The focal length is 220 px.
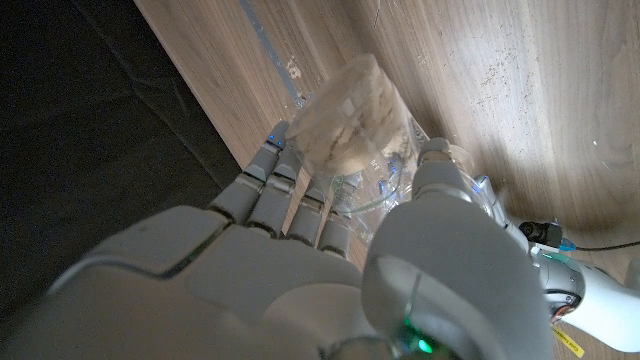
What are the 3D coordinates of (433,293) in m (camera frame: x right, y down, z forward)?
(0.021, 0.019, 0.044)

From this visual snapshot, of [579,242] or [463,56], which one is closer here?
[463,56]

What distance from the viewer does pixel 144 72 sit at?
0.507m

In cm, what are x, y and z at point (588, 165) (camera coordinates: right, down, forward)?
(38.9, -3.0, 32.7)

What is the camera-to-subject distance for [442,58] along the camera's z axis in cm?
33.4

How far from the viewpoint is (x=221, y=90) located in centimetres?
52.2

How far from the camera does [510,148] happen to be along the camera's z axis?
0.355 meters

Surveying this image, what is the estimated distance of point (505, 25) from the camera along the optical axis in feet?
0.961

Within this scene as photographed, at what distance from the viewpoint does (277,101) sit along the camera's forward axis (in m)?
0.479

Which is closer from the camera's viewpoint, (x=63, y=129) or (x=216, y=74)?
(x=63, y=129)

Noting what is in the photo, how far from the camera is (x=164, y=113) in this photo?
51.7 cm

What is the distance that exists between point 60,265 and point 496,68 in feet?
2.295

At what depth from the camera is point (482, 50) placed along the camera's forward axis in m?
0.312

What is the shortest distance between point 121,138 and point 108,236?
179 millimetres

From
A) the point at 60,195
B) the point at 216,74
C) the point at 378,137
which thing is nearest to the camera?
the point at 378,137

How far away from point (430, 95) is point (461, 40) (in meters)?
0.075

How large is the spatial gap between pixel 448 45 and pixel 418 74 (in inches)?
1.97
